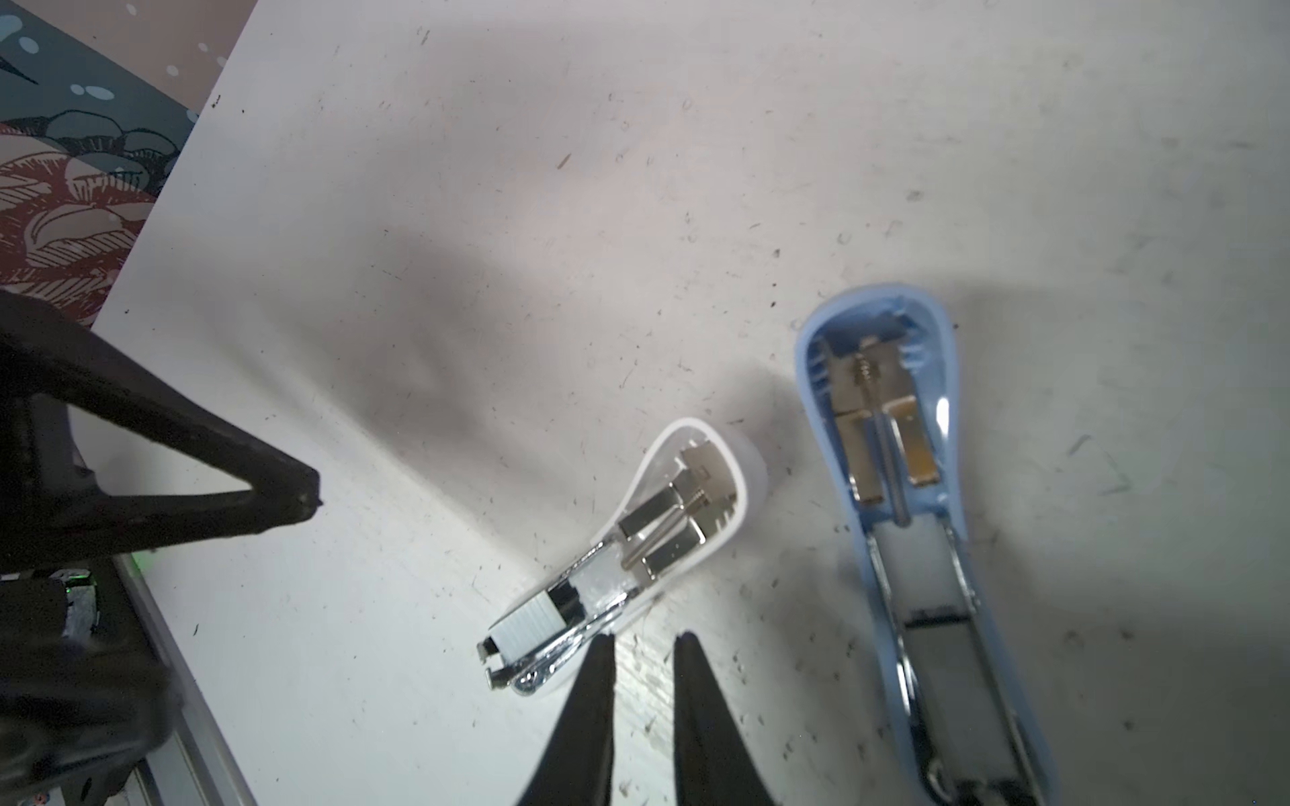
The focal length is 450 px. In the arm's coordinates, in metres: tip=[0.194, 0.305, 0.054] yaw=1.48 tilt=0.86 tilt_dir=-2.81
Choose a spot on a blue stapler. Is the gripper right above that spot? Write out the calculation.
Blue stapler: pixel (908, 558)
Where the gripper would land: (703, 622)
Error right in the image: about 0.054 m
Error up in the image: about 0.018 m
Image right, in the arm's axes = (cos(yaw), sin(yaw)) = (cos(1.48), sin(1.48)) = (0.091, 0.996)
Image up, in the arm's axes = (-sin(yaw), cos(yaw)) = (-0.996, 0.091)
Move = error right * image right + error up * image up = 0.054 * (0.091, 0.996) + 0.018 * (-0.996, 0.091) = (-0.013, 0.055) m
Goal = tip + move = (0.194, 0.305) + (-0.013, 0.055) = (0.181, 0.360) m
Length of the move = sqrt((-0.013)^2 + 0.055^2) = 0.057 m
Lined up (within 0.02 m)? 0.057 >= 0.02, so no
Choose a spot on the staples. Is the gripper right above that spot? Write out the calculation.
Staples: pixel (531, 622)
Where the gripper would land: (703, 622)
Error right in the image: about -0.049 m
Error up in the image: about 0.001 m
Image right, in the arm's axes = (cos(yaw), sin(yaw)) = (cos(1.48), sin(1.48)) = (0.091, 0.996)
Image up, in the arm's axes = (-sin(yaw), cos(yaw)) = (-0.996, 0.091)
Move = error right * image right + error up * image up = -0.049 * (0.091, 0.996) + 0.001 * (-0.996, 0.091) = (-0.005, -0.049) m
Goal = tip + move = (0.194, 0.305) + (-0.005, -0.049) = (0.189, 0.256) m
Length of the move = sqrt((-0.005)^2 + (-0.049)^2) = 0.049 m
Lined up (within 0.02 m)? 0.049 >= 0.02, so no
